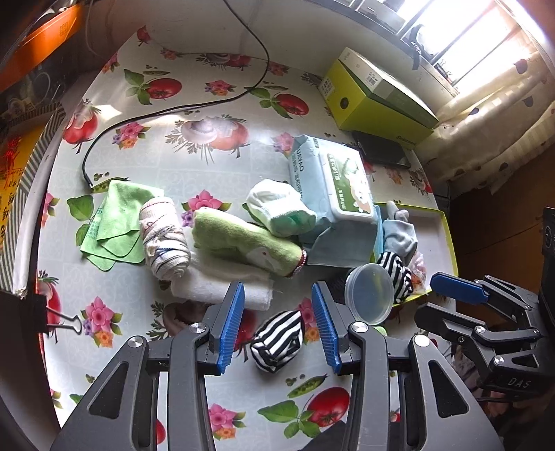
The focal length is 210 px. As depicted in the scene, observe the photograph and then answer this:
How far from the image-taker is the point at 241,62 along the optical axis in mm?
359

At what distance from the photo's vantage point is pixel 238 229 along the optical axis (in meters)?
0.192

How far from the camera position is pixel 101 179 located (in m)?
0.203

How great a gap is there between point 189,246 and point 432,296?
0.441 metres

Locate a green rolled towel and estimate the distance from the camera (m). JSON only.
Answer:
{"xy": [243, 239], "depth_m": 0.194}

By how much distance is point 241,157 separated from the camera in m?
0.281

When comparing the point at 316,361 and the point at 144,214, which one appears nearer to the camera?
the point at 144,214

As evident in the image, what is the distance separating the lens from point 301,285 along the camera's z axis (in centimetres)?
25.4

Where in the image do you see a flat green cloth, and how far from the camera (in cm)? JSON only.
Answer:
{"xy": [114, 226], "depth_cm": 19.4}

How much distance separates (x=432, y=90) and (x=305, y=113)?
459 millimetres

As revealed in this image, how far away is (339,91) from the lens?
0.354 m

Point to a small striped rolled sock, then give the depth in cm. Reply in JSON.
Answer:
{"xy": [278, 340], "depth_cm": 19.7}

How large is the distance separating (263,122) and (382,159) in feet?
0.830

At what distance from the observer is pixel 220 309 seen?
0.092 m

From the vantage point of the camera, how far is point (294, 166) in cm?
27.7

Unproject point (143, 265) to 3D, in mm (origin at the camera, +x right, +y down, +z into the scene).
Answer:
(-145, 36, 200)

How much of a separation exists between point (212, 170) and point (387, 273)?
0.254m

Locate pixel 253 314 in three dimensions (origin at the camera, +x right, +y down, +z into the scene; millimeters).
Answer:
(-26, 90, 224)

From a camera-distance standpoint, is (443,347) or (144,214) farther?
(443,347)

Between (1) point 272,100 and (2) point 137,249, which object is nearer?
(2) point 137,249

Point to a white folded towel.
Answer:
[222, 288]
